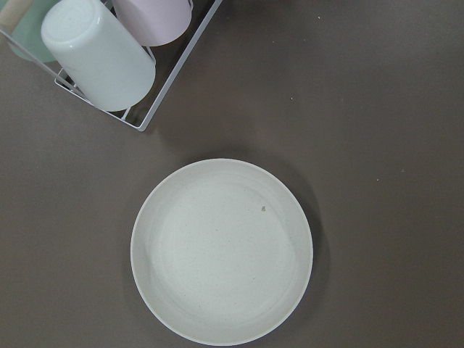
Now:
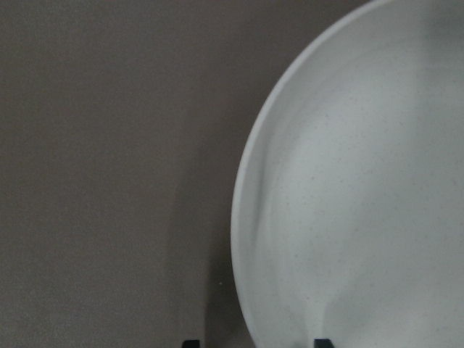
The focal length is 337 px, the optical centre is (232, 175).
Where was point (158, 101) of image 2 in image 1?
[113, 260]
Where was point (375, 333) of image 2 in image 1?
[226, 326]
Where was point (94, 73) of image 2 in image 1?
[87, 258]
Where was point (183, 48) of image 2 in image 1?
[116, 237]
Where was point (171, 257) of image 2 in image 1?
[136, 321]
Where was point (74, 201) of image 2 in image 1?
[94, 311]
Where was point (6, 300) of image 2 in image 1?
out of view
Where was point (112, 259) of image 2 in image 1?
[114, 329]
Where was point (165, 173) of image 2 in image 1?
[124, 288]
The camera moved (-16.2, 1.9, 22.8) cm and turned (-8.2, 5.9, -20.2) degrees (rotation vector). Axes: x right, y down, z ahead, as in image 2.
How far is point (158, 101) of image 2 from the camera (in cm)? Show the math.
In image 1: (113, 260)
Lens distortion: small
Without the rotation = (113, 260) rotated by (8.2, -5.9, 20.2) degrees = (61, 160)
Shift in x = 61 − 158 = -97 px
Pixels from centre = 61 − 232 = -171 px
Depth = (focal length × move right − pixels from centre × move ahead) / shift = (337 × (-16.2) − (-171) × 22.8) / (-97) = (-5459.4 − (-3898.8)) / (-97) = -1560.6 / (-97) = 16.1 cm
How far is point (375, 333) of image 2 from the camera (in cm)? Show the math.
In image 1: (226, 326)
Lens distortion: small
Without the rotation = (226, 326) rotated by (8.2, -5.9, 20.2) degrees = (151, 257)
Shift in x = 151 − 375 = -224 px
Pixels from centre = 151 − 232 = -81 px
Depth = (focal length × move right − pixels from centre × move ahead) / shift = (337 × (-16.2) − (-81) × 22.8) / (-224) = (-5459.4 − (-1846.8)) / (-224) = -3612.6 / (-224) = 16.1 cm
